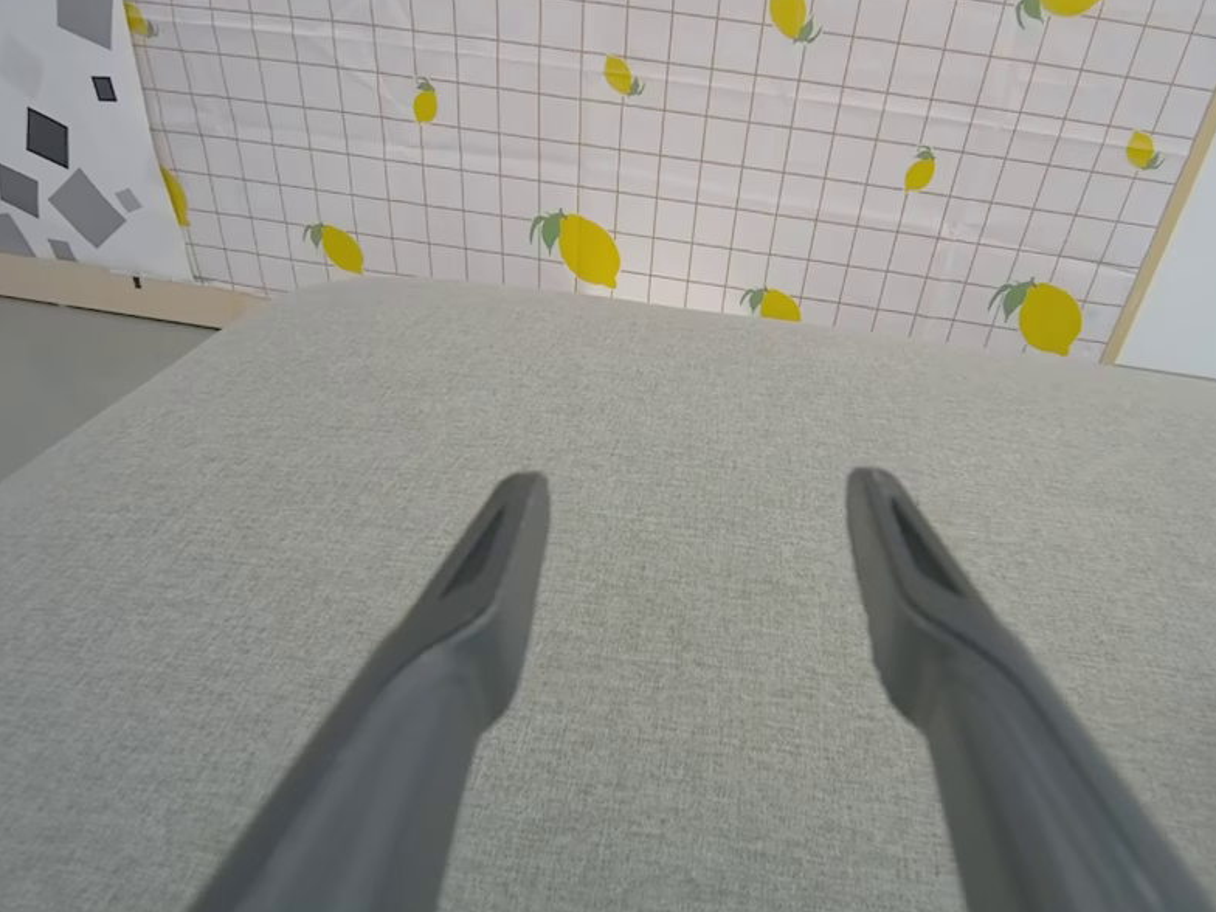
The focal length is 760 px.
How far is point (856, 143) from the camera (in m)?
0.858
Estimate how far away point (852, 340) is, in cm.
45.2
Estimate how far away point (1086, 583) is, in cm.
27.7
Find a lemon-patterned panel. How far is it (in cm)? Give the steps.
Location: (683, 114)
Opposite edges: (155, 134), (1204, 134)
Apparent size = 1204 - 155 = 1049 px
Real size: about 124.2 cm
Distance from the camera = focal length * real size / apparent size = 760 * 124.2 / 1049 = 90.0 cm
